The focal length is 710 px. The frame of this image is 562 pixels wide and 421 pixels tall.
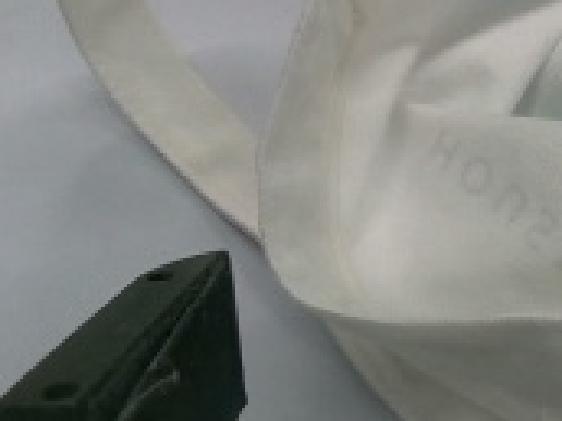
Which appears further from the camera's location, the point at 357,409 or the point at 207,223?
the point at 207,223

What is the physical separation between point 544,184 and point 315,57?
0.06m

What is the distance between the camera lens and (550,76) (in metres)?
0.19

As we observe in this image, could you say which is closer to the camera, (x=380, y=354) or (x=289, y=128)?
(x=289, y=128)

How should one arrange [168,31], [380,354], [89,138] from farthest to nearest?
1. [168,31]
2. [89,138]
3. [380,354]

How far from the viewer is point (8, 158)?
0.21 m

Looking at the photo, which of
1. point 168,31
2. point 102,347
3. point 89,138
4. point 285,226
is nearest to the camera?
point 102,347

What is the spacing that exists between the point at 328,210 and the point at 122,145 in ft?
0.25

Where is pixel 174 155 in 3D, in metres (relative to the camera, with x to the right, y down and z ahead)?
(-0.028, -0.015, 0.209)

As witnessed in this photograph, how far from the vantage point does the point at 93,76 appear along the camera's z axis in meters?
0.23

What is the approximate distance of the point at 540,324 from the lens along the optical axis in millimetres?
121

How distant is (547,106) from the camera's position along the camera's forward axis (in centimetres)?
18.9

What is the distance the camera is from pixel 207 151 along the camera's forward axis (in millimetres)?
211

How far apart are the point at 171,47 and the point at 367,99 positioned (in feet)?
0.24

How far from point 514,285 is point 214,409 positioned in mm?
89

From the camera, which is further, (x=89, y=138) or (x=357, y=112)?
(x=89, y=138)

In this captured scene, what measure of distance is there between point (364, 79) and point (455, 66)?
29 millimetres

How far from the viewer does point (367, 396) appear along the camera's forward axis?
17.6 centimetres

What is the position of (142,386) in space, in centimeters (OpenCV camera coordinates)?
(-1.4, 1.8, 7.6)

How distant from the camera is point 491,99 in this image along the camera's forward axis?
185 mm

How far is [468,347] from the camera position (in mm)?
134

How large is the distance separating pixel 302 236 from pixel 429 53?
7.0 centimetres

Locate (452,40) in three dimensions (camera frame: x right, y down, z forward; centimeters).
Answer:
(4.7, -4.7, 19.1)
